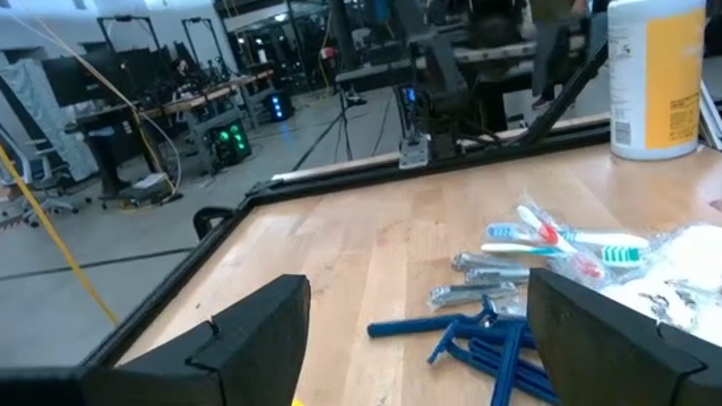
Q: Would you say pixel (84, 7) is behind pixel (285, 301), depth-wise, from the camera's view? Yes or no?
A: Yes
Q: Would pixel (588, 266) be more than 0.2 m from the camera in this shot? Yes or no?
A: Yes
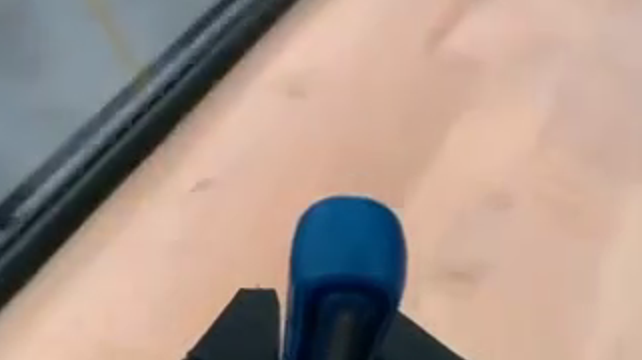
Q: Would you say pixel (323, 57) is behind pixel (29, 85), depth-wise, from the camera's view? Yes or no?
A: No
Q: Would pixel (93, 39) be more than 6 m from the camera in this shot? Yes or no?
A: No
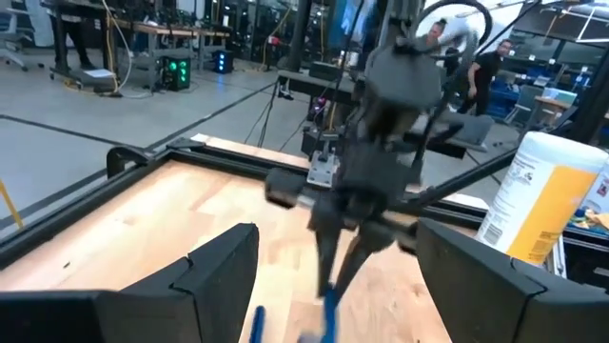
Q: Would you say pixel (105, 27) is behind pixel (193, 93), depth-wise, from the camera's view? Yes or no?
A: No
Q: Would pixel (61, 101) be more than 1 m from the camera in this shot? Yes or no?
A: Yes
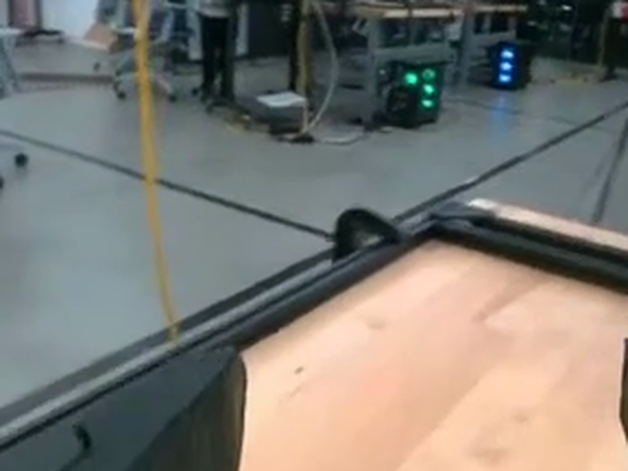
Q: Would you say pixel (247, 79) is behind pixel (73, 186), depth-wise, from the camera's view? Yes or no?
A: Yes
Q: Would pixel (68, 62) be more than 6.9 m from the camera in this shot? Yes or no?
A: No
